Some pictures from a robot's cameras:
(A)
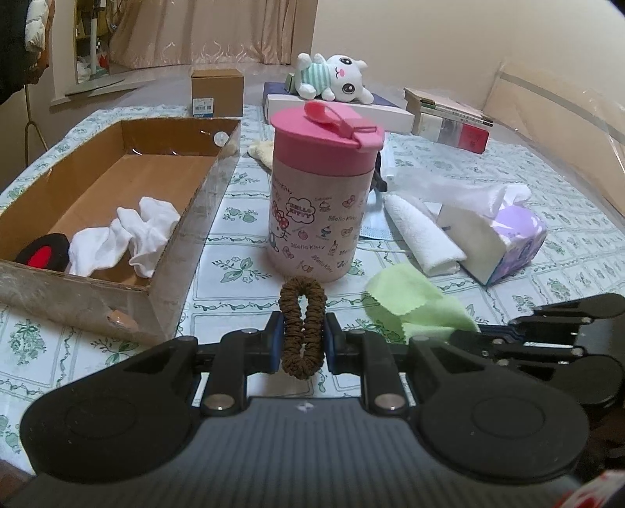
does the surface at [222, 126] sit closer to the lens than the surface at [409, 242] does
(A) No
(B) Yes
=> A
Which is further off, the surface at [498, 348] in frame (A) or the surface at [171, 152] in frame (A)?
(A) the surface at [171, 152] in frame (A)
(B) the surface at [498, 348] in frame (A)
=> A
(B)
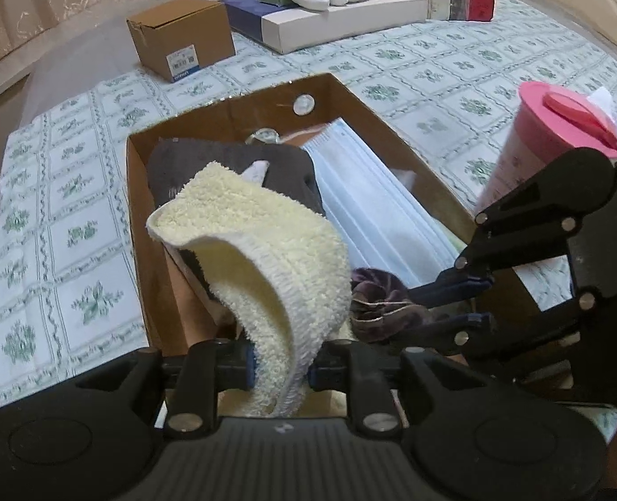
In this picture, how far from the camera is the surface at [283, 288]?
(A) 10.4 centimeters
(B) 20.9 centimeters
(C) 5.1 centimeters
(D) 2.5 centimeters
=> A
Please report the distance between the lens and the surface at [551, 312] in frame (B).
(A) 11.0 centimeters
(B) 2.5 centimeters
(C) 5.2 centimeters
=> A
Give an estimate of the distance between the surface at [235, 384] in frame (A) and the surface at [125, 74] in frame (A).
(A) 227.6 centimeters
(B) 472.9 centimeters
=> A
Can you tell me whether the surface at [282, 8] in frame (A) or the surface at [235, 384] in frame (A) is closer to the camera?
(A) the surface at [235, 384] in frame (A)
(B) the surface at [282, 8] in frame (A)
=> A
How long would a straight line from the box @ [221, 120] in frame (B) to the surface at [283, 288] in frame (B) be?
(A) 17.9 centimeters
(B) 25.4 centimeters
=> B
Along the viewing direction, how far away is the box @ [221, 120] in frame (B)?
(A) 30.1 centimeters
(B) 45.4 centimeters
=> A
